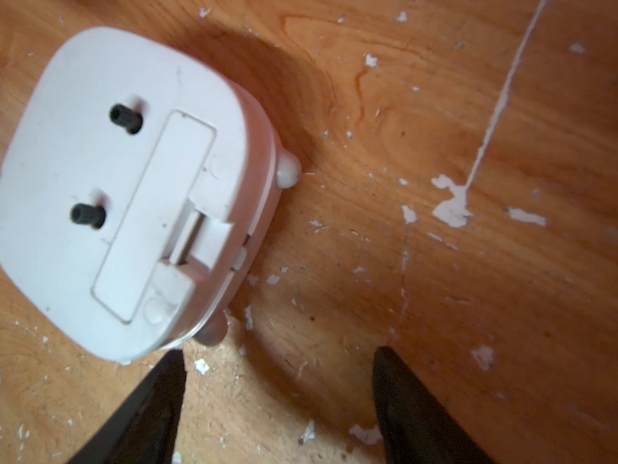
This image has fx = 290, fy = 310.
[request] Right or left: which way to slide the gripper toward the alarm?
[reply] left
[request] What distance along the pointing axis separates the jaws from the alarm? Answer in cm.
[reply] 1.7
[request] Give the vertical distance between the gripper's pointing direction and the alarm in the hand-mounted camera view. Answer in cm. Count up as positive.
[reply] 5.0
